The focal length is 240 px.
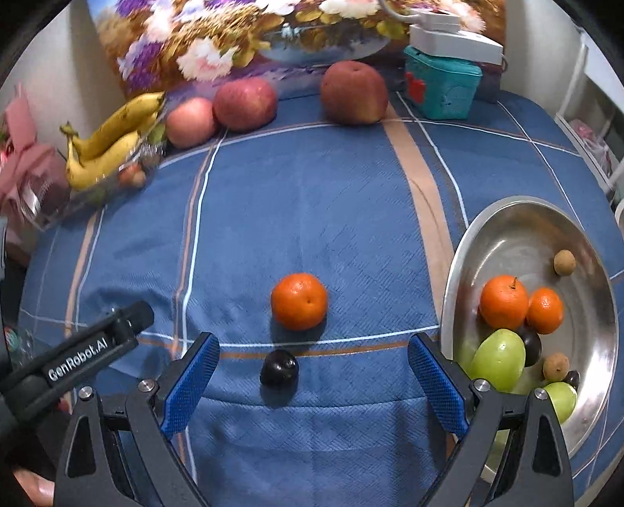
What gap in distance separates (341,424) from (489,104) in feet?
1.527

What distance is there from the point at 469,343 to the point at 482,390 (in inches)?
3.68

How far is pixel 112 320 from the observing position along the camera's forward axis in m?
0.089

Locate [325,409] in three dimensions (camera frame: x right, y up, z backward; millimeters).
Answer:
(9, -102, -135)

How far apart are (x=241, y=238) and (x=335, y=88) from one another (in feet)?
0.585

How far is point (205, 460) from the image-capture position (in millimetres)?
122

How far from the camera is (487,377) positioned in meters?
0.103

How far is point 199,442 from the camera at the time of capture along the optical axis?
0.129 metres

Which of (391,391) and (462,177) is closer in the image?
(391,391)

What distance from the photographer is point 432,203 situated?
0.594 ft

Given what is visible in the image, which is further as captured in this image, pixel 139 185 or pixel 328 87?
pixel 139 185

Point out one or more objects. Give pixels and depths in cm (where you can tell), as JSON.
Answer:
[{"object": "steel bowl", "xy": [521, 233]}, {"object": "round orange tangerine", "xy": [298, 301], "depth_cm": 14.2}, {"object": "blue striped cloth", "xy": [313, 202], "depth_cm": 20.1}, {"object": "small dark plum", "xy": [280, 368], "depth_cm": 13.4}]

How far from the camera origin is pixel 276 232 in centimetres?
19.4

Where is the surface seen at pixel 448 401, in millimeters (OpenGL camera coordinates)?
(50, -53, -66)

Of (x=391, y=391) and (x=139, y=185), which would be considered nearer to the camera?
(x=391, y=391)

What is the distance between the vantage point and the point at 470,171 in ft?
0.634

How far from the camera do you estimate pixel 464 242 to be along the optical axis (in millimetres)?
137

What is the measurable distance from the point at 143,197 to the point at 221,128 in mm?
137
